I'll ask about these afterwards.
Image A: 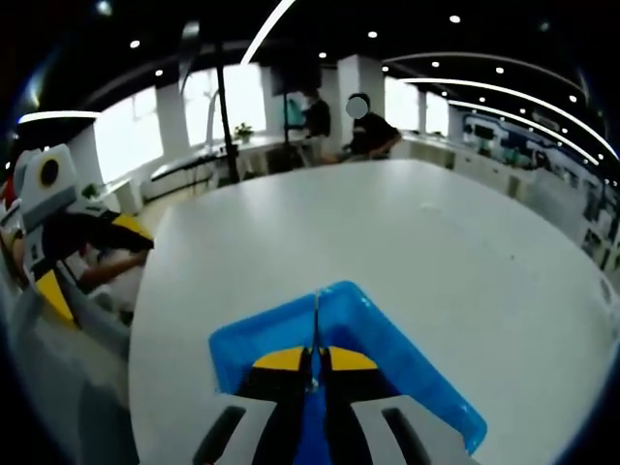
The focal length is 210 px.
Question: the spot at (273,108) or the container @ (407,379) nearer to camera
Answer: the container @ (407,379)

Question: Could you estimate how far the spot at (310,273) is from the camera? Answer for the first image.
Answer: 26 cm

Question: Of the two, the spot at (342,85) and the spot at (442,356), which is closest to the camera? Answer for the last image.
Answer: the spot at (442,356)

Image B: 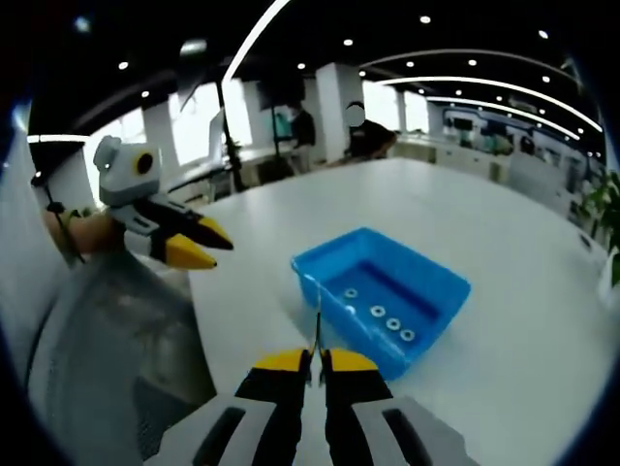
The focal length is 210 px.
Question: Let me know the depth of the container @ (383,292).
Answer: 24 cm

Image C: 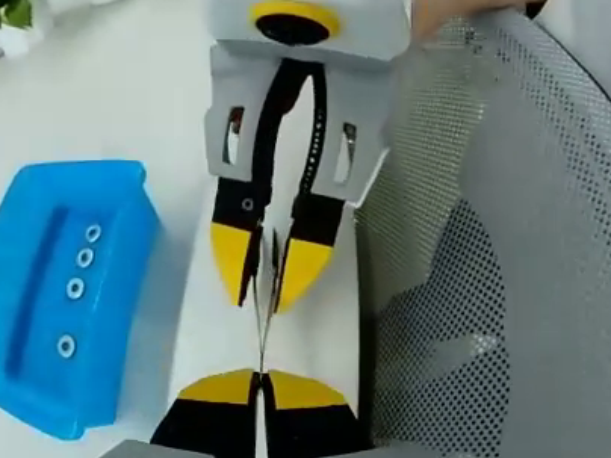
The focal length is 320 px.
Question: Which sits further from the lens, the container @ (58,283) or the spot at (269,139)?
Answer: the container @ (58,283)

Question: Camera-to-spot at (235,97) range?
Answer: 13 cm

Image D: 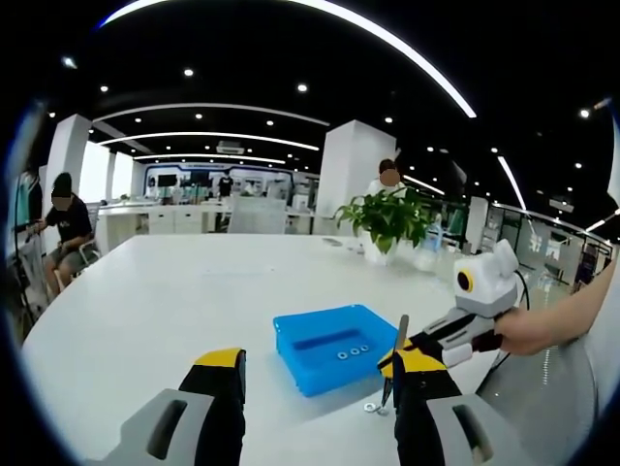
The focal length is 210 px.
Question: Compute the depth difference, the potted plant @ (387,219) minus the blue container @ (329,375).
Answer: 48 cm

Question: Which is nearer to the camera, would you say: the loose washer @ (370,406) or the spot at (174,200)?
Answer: the loose washer @ (370,406)

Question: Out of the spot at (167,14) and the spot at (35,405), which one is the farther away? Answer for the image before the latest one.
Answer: the spot at (167,14)

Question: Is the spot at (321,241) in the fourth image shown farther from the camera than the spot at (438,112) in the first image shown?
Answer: no

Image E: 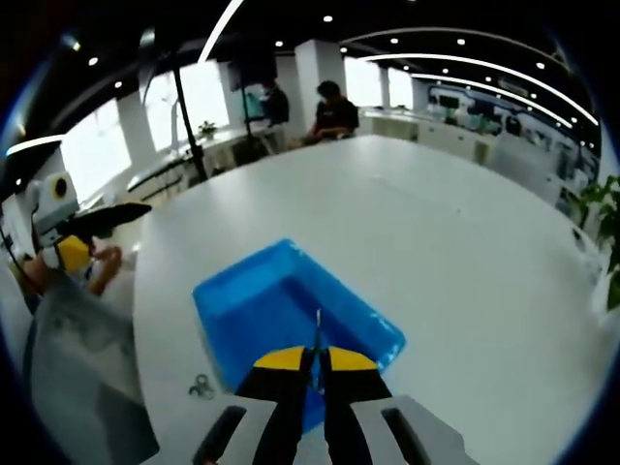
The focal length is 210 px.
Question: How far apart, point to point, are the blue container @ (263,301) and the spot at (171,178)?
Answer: 388 cm

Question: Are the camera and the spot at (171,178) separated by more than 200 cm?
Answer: yes

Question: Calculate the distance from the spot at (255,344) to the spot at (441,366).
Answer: 19 cm

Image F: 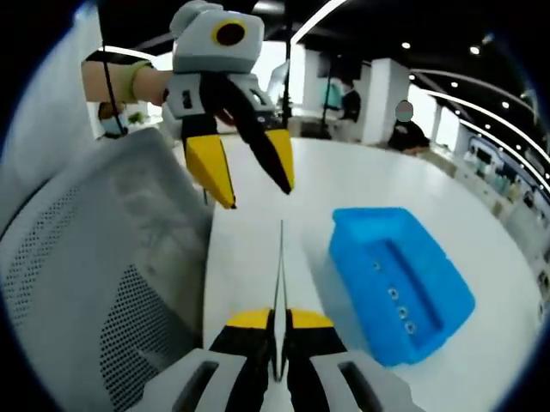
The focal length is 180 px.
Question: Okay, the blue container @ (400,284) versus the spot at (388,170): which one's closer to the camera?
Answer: the blue container @ (400,284)

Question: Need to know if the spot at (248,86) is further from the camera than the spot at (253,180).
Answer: no

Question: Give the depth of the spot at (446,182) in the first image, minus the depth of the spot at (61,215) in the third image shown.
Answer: 40 cm

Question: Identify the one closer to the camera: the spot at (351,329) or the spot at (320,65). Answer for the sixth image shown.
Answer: the spot at (351,329)

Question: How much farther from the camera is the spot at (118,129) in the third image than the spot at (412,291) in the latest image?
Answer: 10 cm

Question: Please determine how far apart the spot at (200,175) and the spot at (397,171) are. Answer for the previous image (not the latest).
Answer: 80 cm

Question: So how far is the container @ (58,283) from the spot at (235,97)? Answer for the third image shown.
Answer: 19 cm

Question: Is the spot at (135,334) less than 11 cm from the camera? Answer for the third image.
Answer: no

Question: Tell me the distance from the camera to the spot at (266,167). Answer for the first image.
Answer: 253 cm

